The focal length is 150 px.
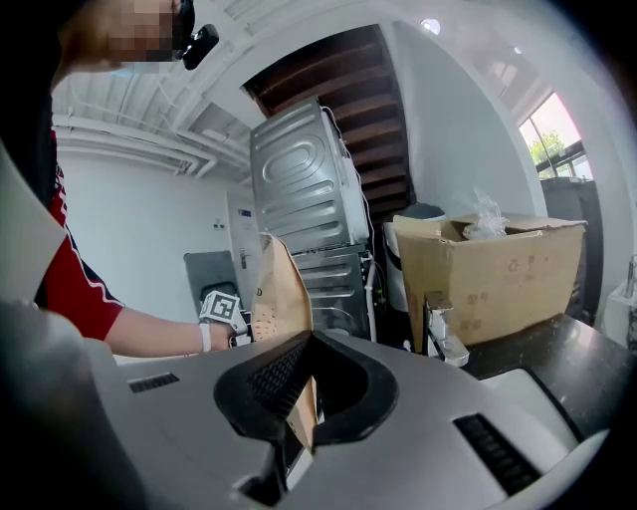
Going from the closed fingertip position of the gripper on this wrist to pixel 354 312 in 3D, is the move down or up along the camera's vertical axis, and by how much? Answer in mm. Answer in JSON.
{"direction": "down", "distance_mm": 195}

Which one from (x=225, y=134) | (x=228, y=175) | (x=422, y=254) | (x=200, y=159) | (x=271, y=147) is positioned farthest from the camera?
(x=228, y=175)

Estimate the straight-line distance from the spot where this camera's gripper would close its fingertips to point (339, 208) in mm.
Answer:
558

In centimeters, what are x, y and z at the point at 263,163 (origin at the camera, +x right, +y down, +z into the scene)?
(-29.7, -49.3, 72.3)

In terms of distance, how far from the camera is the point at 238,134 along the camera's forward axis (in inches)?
58.60

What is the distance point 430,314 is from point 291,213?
0.64 m

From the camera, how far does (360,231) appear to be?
624 millimetres

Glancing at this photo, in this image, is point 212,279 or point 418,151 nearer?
point 418,151

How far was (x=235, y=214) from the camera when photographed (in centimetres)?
215.9

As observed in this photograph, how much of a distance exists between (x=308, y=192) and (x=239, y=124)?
169.9cm

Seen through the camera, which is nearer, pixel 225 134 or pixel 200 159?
pixel 225 134

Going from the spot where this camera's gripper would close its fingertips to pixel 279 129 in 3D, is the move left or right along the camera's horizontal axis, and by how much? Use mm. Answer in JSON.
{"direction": "left", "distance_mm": 203}

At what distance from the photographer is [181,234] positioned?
1.42 m

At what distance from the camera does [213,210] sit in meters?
1.83

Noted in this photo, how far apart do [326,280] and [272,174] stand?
595 millimetres

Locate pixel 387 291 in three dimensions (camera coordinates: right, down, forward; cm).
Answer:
(61.2, 32.5, 122.7)

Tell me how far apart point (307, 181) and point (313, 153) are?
14.0 centimetres

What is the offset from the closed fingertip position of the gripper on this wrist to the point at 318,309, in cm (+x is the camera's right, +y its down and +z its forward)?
(1.3, 20.3, 56.7)

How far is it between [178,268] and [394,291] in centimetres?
221.6

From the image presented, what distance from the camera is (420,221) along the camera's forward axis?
670 mm

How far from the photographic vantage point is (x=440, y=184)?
1.05 metres

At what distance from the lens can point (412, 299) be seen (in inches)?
18.37

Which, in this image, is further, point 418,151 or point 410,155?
point 410,155

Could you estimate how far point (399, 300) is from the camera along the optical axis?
108.5 centimetres

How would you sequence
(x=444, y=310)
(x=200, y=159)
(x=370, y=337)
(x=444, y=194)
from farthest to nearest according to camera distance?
(x=200, y=159) > (x=444, y=194) > (x=370, y=337) > (x=444, y=310)

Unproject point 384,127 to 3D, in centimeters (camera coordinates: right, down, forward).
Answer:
(67.6, -128.5, 117.5)

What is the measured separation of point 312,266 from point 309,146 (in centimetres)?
56.3
